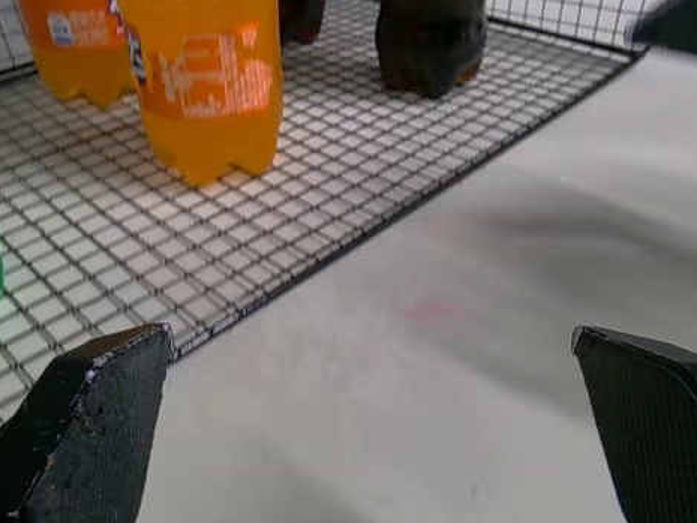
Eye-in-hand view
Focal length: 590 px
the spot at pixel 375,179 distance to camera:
11 inches.
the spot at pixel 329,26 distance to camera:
17 inches.
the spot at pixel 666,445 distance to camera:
3 inches.
